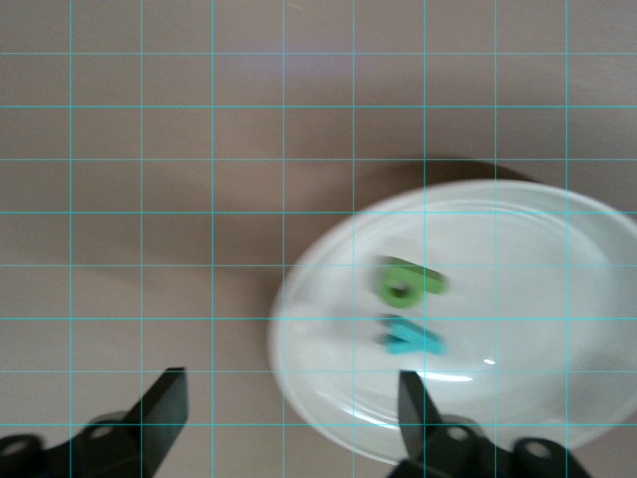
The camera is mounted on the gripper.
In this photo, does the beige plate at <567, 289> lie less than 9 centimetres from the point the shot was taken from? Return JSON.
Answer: {"estimate": false}
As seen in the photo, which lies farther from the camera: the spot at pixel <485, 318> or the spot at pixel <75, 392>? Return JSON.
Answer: {"estimate": "spot at pixel <75, 392>"}
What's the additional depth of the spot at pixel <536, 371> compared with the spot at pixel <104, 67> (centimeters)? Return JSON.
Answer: {"estimate_cm": 5.9}
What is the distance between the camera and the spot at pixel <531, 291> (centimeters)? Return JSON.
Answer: {"estimate_cm": 20.0}
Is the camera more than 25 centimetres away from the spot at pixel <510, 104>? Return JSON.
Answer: {"estimate": false}
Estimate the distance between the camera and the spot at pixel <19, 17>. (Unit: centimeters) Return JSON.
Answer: {"estimate_cm": 15.9}
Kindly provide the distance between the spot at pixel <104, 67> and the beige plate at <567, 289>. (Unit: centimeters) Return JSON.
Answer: {"estimate_cm": 24.5}
